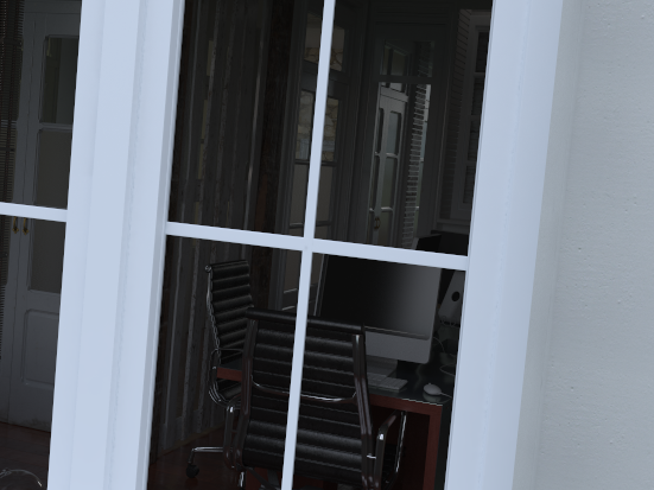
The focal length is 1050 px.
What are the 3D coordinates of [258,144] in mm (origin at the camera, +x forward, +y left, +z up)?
(5994, 395, 578)

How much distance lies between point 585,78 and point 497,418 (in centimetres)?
55

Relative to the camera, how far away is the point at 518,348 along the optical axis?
1.61 metres

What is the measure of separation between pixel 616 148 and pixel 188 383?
13.4 ft

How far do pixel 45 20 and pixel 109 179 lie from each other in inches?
151

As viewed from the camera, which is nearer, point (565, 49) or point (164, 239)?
point (565, 49)

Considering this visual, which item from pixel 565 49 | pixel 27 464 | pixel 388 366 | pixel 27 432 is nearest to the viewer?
pixel 565 49

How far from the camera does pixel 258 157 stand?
6017 millimetres

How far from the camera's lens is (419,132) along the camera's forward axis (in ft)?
30.0

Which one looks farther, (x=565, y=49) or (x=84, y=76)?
(x=84, y=76)

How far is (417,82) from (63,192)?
296 centimetres

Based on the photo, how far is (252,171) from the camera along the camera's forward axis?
596 centimetres

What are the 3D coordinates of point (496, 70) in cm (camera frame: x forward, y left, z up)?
(161, -26, 27)

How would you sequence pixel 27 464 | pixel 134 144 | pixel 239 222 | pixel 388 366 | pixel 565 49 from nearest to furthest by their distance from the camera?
pixel 565 49
pixel 134 144
pixel 388 366
pixel 27 464
pixel 239 222

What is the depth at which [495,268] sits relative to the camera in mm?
1628

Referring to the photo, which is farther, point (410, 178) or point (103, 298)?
point (410, 178)

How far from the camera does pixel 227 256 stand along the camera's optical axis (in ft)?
18.9

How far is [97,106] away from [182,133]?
3.20 meters

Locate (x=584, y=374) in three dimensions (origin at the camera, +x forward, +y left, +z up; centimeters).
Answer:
(171, -41, -21)

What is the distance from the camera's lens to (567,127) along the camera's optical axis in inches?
64.5

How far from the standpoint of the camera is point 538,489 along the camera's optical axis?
68.7 inches

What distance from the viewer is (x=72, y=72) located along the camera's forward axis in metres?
5.33

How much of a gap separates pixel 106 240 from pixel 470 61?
19.9 ft
